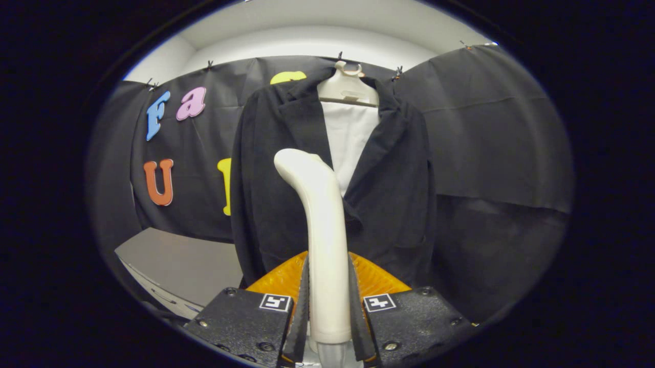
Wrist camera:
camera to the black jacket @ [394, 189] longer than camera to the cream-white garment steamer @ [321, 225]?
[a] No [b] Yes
b

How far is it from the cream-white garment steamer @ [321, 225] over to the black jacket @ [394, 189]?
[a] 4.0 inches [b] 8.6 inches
b

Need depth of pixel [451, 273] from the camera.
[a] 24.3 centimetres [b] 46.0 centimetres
b

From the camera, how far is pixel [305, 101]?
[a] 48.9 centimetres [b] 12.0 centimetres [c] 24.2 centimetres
c

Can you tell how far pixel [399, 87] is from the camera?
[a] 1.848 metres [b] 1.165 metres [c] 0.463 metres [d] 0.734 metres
d

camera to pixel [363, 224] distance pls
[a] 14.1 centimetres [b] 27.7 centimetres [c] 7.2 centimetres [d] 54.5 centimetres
b

